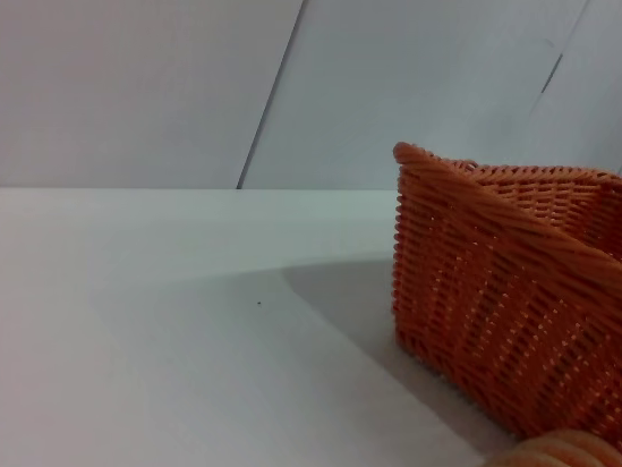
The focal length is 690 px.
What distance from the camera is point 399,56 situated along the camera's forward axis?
1.789ft

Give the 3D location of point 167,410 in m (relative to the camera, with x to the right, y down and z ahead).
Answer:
(-0.060, 0.074, 0.290)

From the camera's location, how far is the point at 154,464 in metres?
0.264

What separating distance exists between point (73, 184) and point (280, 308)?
0.155 meters

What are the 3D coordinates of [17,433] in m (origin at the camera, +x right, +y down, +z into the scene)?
(-0.107, 0.073, 0.254)

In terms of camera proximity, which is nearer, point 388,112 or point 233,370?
point 233,370

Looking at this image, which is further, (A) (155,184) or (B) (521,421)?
(A) (155,184)

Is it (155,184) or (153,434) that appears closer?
(153,434)

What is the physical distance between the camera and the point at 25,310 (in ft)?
1.036

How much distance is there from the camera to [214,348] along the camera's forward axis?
34.1 centimetres

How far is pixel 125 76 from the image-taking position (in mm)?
410

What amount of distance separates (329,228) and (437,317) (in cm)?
17.8

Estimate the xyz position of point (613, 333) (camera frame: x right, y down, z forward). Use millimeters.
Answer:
(125, 42, 291)

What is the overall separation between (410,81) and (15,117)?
12.41 inches

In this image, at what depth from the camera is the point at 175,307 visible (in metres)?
0.360

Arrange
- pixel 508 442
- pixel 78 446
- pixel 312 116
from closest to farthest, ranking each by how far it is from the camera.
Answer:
pixel 78 446
pixel 508 442
pixel 312 116

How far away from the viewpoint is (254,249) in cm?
45.3

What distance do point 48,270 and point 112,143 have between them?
11.2 cm

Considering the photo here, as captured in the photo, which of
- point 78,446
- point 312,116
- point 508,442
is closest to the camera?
point 78,446

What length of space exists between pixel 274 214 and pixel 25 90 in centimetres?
20.0

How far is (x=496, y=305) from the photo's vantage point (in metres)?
0.337

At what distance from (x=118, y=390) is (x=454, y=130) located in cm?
44.7

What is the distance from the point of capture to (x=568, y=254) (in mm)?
294
